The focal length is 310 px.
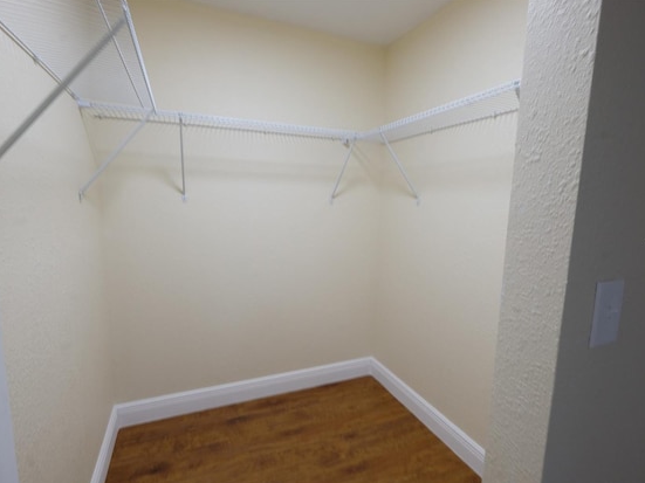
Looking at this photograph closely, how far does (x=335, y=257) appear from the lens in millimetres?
2239

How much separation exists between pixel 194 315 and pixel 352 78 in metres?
1.87

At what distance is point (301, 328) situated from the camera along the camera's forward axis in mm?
2210

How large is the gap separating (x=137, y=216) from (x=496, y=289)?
75.5 inches

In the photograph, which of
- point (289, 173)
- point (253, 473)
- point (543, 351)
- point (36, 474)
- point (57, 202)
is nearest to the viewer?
point (543, 351)

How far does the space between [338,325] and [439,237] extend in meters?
0.99

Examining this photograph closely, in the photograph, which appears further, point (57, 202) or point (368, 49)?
point (368, 49)

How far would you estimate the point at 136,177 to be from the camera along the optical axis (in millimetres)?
1697

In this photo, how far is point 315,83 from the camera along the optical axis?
2.03 meters

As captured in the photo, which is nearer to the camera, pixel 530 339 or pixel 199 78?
pixel 530 339

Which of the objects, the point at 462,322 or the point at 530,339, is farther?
the point at 462,322

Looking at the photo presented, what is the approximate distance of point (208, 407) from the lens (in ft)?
6.53

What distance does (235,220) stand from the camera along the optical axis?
193 cm

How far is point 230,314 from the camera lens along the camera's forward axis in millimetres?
2000

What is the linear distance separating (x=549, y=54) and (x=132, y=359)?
2.22 meters

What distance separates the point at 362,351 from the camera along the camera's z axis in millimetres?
2439

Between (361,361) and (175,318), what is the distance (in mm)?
1398

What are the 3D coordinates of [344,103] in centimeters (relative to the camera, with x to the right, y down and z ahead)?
(15, -94, 213)

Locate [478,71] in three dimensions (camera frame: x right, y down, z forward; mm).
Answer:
(764, -837, 1565)

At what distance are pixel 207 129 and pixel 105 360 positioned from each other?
55.0 inches

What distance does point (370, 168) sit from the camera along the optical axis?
226 cm

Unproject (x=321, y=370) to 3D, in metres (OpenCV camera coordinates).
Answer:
(-0.01, 0.95, 2.29)

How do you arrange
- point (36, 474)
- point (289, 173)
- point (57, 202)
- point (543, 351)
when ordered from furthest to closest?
point (289, 173) → point (57, 202) → point (36, 474) → point (543, 351)
